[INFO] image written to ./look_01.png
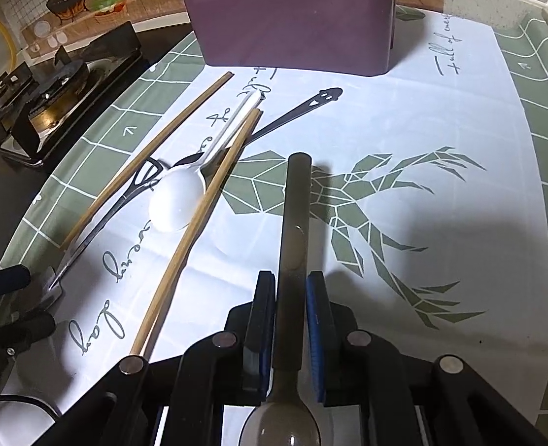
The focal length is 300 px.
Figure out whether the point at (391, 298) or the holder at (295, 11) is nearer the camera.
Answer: the point at (391, 298)
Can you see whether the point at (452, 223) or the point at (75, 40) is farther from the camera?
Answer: the point at (75, 40)
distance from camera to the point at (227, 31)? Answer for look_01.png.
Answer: about 23.0 cm
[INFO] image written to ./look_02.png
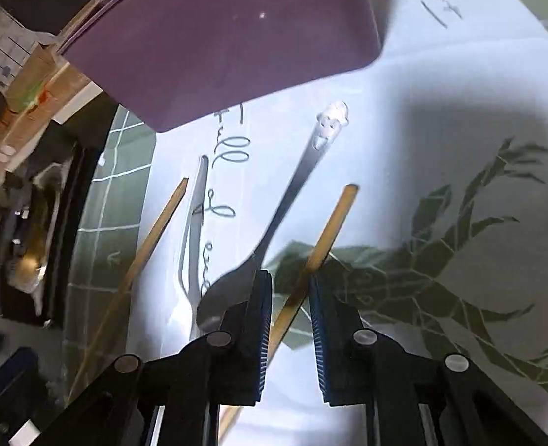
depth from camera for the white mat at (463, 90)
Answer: about 12.5 cm
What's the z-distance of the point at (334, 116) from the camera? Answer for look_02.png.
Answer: about 15.6 cm
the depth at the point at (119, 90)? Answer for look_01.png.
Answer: about 28.7 cm
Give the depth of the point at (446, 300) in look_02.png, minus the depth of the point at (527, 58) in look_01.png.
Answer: -9.9 cm
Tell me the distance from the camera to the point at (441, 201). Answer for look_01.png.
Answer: about 15.1 cm
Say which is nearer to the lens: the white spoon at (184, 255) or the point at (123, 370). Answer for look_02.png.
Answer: the point at (123, 370)
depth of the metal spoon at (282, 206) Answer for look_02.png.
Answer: about 15.3 cm
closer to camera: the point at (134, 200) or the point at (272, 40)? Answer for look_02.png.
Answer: the point at (272, 40)
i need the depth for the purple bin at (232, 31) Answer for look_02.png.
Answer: about 13.6 cm
